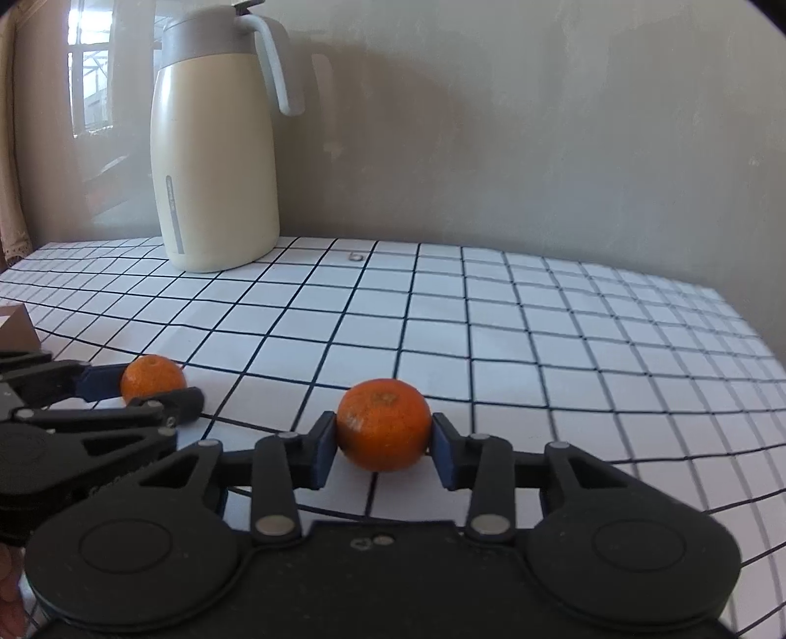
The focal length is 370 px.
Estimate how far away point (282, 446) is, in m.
0.089
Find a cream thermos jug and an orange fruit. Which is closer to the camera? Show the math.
Cream thermos jug: at (211, 127), depth ≈ 26.2 cm
Orange fruit: at (383, 418), depth ≈ 12.8 cm
Depths: 12.8 < 26.2
Answer: orange fruit
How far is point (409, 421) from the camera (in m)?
0.129
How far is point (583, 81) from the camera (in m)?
0.285
